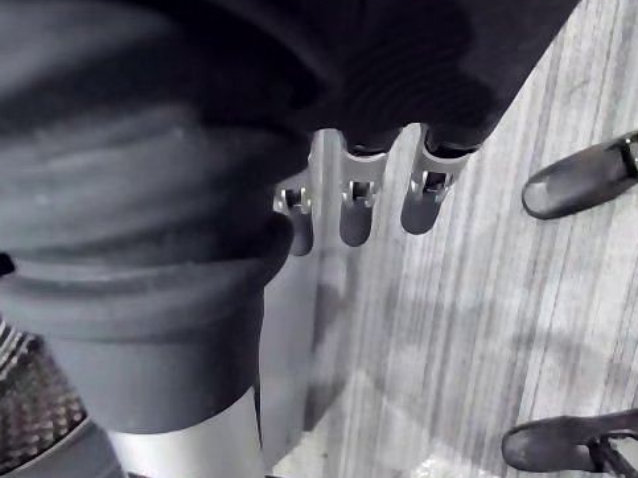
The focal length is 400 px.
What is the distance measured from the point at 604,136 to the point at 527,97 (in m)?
0.105

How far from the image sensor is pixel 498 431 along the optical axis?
22.02 inches

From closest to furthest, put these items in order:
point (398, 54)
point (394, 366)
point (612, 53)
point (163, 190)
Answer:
point (163, 190) < point (398, 54) < point (612, 53) < point (394, 366)

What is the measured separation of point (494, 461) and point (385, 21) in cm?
66.3

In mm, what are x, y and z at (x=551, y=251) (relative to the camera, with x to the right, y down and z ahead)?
(309, 18, 532)

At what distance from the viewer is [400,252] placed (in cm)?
60.2

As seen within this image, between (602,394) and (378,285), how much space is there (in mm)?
331

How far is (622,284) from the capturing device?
1.663 feet

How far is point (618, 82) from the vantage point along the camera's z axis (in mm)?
502

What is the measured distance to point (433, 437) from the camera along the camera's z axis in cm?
59.3

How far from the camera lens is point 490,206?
1.823 ft

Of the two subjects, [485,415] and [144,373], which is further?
[485,415]

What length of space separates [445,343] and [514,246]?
0.170m

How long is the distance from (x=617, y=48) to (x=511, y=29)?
0.571 m

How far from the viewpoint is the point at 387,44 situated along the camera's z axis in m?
0.069

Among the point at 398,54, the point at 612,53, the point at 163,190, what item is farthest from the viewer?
the point at 612,53

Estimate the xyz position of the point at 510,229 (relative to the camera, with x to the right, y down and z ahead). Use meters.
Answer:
(0.261, -0.012, 0.548)

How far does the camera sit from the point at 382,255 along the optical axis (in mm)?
613

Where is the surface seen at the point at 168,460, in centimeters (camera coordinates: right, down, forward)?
(-2.4, 3.5, 6.0)

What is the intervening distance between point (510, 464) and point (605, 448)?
0.405ft

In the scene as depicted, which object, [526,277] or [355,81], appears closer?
[355,81]

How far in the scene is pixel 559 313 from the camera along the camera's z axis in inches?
20.86

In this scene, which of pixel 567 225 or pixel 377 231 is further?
pixel 377 231
